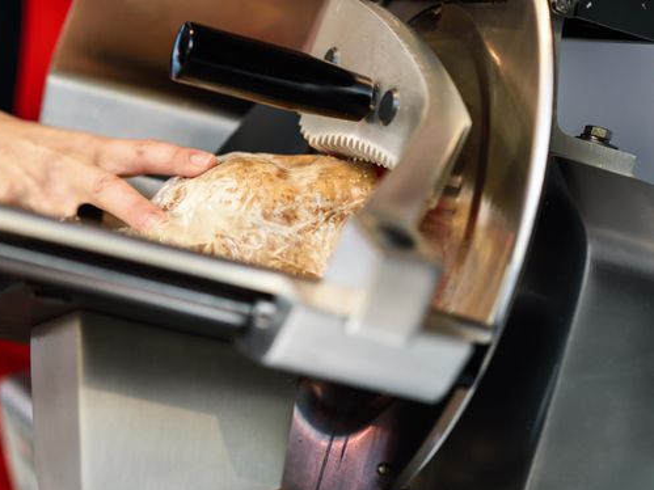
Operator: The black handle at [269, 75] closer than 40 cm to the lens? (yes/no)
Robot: no
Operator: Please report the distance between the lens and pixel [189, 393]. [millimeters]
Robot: 874
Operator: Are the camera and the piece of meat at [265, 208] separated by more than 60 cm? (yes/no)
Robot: yes
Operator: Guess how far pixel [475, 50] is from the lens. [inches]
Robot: 36.8
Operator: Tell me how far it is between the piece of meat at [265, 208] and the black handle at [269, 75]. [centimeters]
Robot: 8.3
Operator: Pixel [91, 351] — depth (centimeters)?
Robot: 84.8
